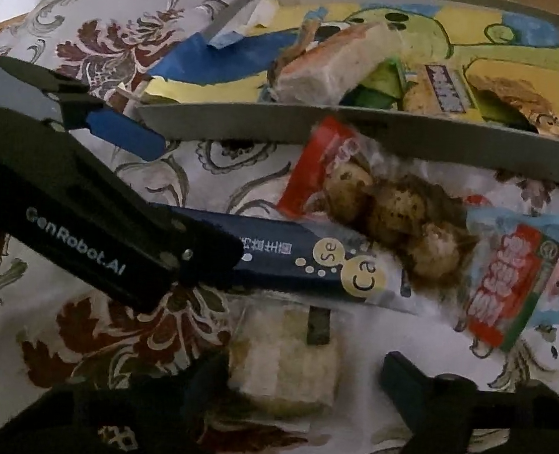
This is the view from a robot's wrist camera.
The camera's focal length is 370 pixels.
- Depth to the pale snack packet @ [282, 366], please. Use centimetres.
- Somewhere near 14.3 cm.
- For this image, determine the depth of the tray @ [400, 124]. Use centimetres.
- The depth is 19.4 cm.
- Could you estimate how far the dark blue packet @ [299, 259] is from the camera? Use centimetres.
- About 19.1 cm from the camera.
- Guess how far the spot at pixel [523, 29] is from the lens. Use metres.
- I'd estimate 0.291 m.
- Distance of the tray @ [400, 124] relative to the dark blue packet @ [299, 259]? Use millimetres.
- They're about 92 mm apart.
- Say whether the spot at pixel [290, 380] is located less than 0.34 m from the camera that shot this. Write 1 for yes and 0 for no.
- 1
